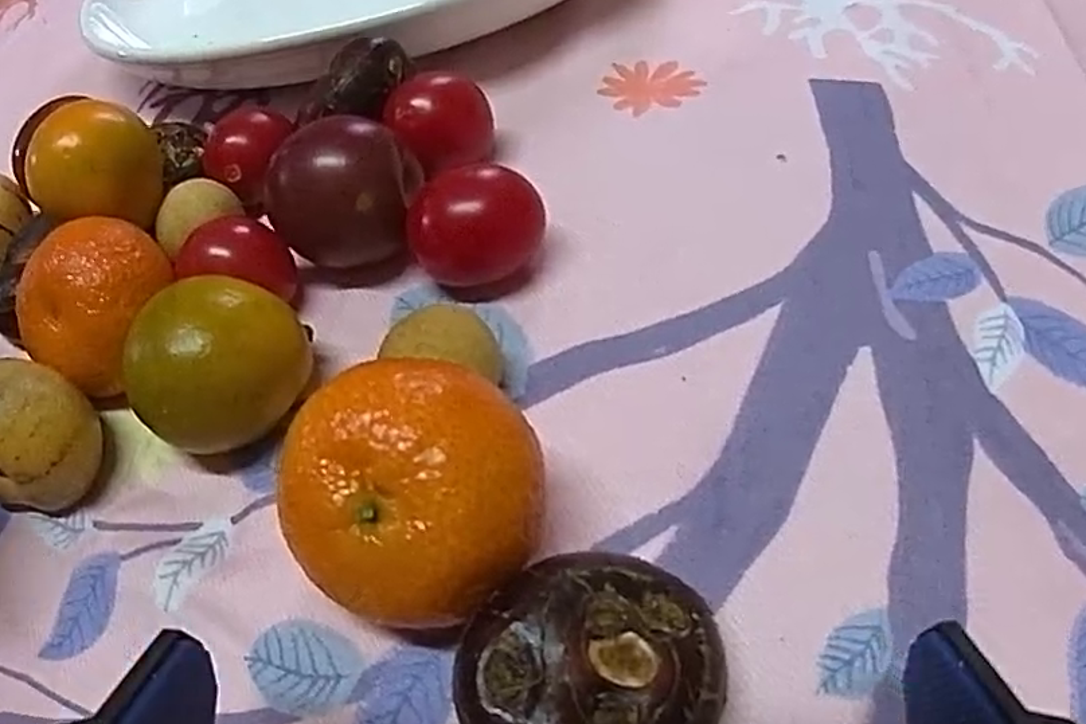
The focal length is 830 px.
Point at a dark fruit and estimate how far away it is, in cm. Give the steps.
Position in the image: (593, 685)
Edge pixels: (455, 655), (723, 708)
Size in the image = √((723 − 455)² + (708 − 655)²) = 273 px
Real size ≈ 4.2 cm
Distance from the camera = focal length × real size / size in the image = 830 × 4.2 / 273 = 12.8 cm
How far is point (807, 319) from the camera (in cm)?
18.4
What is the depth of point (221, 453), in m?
0.180
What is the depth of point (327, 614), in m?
0.151
